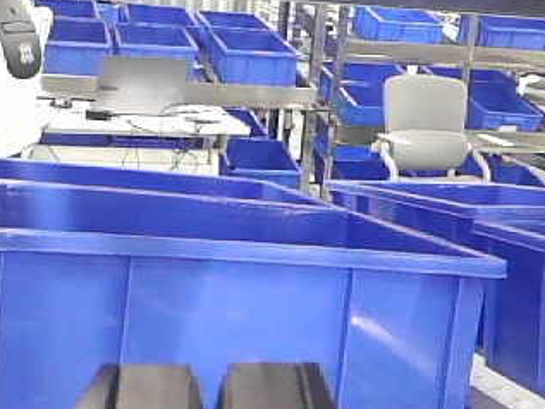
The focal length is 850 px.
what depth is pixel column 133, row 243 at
Close to 67.4 centimetres.
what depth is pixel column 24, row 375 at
Close to 66.9 centimetres.
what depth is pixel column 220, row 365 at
Close to 71.7 centimetres.
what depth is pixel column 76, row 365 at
Close to 67.8 centimetres.
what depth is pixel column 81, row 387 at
Close to 67.6 centimetres.
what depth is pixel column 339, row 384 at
Close to 75.5 centimetres.
